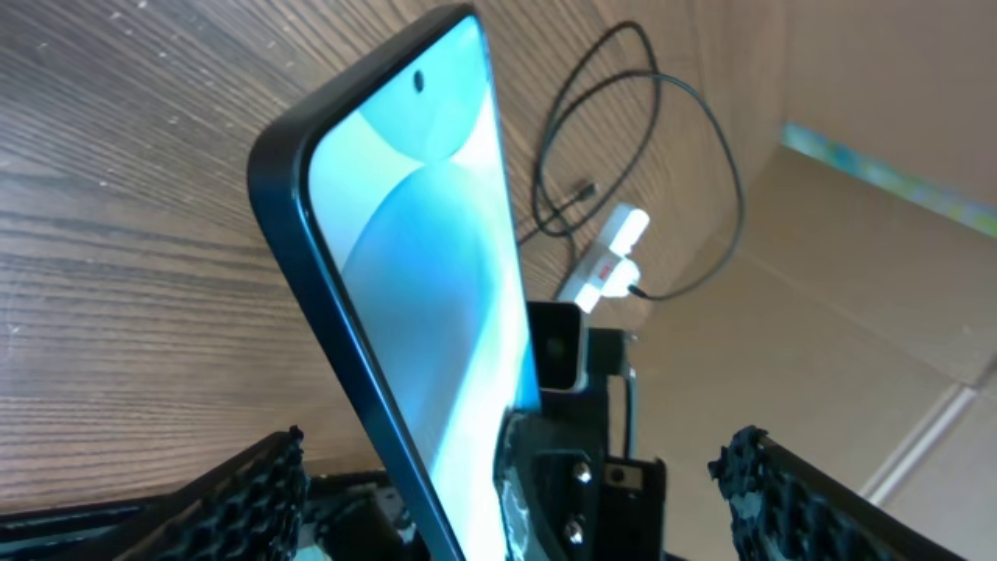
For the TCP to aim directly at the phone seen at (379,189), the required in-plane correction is 0.7 inches to the left and 2.0 inches up.
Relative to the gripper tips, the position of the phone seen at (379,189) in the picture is higher.
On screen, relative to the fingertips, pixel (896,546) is lower.
